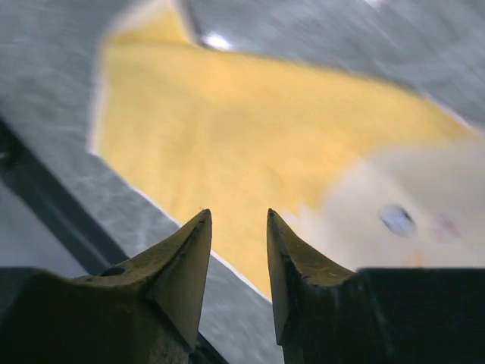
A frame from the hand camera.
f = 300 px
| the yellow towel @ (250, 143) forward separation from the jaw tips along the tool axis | 11.8cm. |
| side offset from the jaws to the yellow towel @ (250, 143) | Right by 0.6cm. |
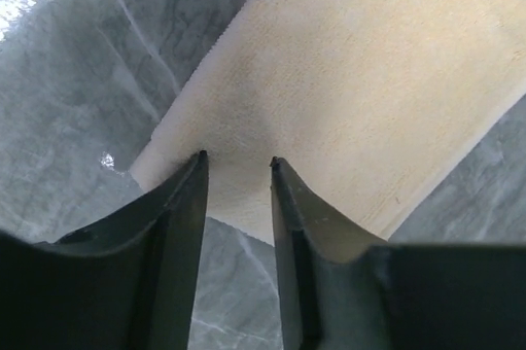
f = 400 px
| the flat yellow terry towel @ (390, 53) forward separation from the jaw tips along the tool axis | 3.5cm. |
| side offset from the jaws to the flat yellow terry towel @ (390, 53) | Right by 5.7cm. |
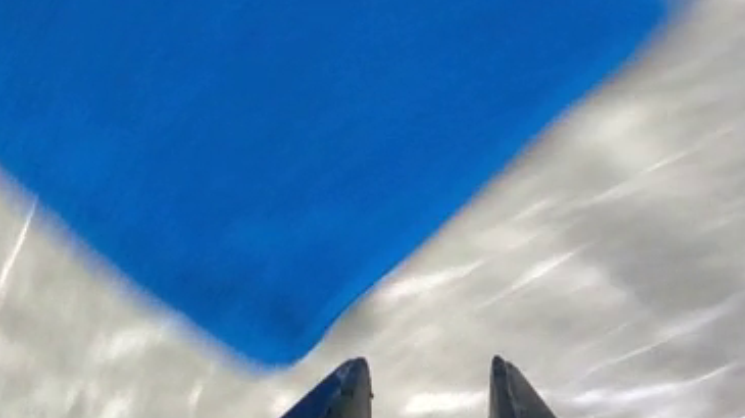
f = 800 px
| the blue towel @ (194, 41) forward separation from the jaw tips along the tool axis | 8.0cm. |
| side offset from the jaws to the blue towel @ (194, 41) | Left by 5.6cm. |
